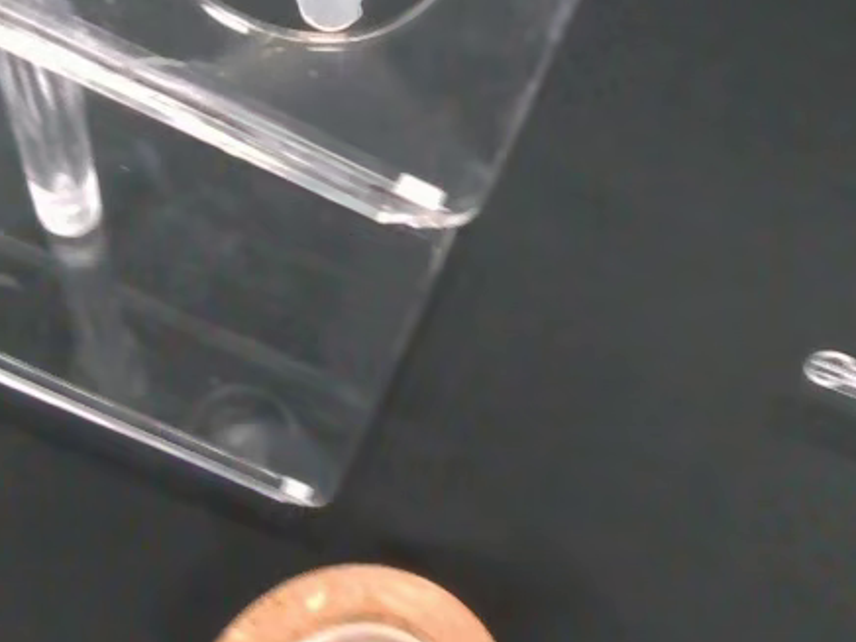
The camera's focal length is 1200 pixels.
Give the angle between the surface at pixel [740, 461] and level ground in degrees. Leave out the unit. 0
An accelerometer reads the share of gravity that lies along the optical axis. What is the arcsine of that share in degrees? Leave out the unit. 69
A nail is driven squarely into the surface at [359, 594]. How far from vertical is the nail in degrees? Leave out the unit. 8
